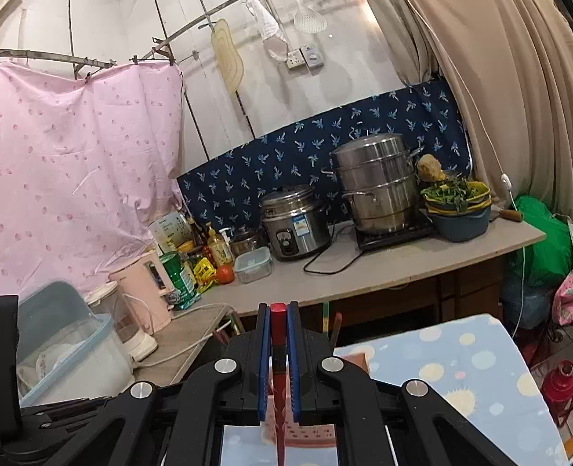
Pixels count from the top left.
**What distance separates the point at (393, 103) from the camera, in cm? Round it. Spell it out.**
One hundred six centimetres.

**Can you tell me whether the point at (379, 61) or the point at (295, 331) is closer to the camera?**
The point at (295, 331).

**Is the point at (128, 189) farther from the camera than the point at (480, 98), or is it the other way around?**
The point at (128, 189).

**Give me the range from the camera to the point at (397, 295). I need it in cm. Round it. Spell it out.**
Eighty-two centimetres.

